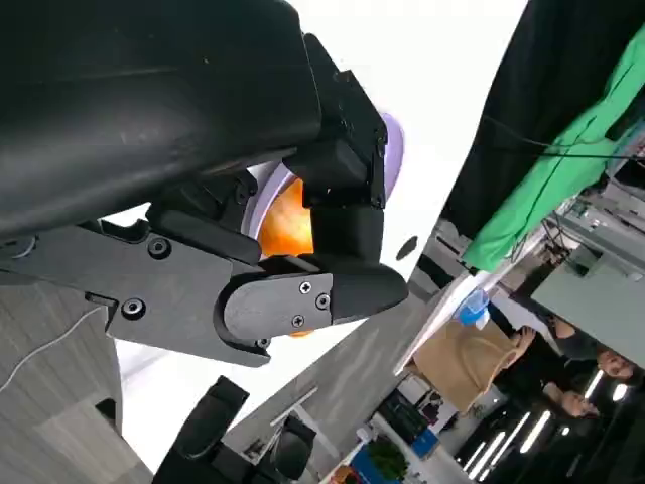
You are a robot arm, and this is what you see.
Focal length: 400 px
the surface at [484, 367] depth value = 1.26 m
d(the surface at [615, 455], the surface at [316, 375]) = 3.28 m
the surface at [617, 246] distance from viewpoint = 1.28 m
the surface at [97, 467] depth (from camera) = 1.84 m
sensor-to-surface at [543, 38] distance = 0.61 m
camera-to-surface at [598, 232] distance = 1.35 m
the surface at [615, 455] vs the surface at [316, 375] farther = the surface at [615, 455]
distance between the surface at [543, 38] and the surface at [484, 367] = 0.98 m
